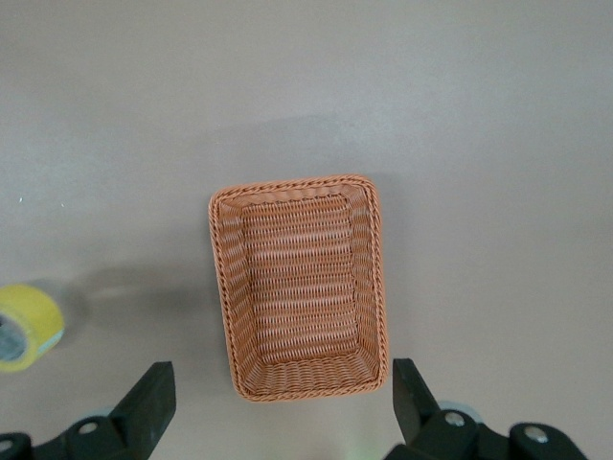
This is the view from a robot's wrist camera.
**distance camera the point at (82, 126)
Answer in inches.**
Depth: 22.3 in.

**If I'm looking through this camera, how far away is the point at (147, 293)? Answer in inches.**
The camera is 24.1 in from the point at (147, 293).

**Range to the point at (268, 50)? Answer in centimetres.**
It's 54.8 cm away.

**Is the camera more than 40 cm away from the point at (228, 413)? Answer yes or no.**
Yes

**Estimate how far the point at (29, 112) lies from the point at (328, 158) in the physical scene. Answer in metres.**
Close to 0.465 m.

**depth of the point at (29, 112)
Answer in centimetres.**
Somewhere near 56.4 cm.

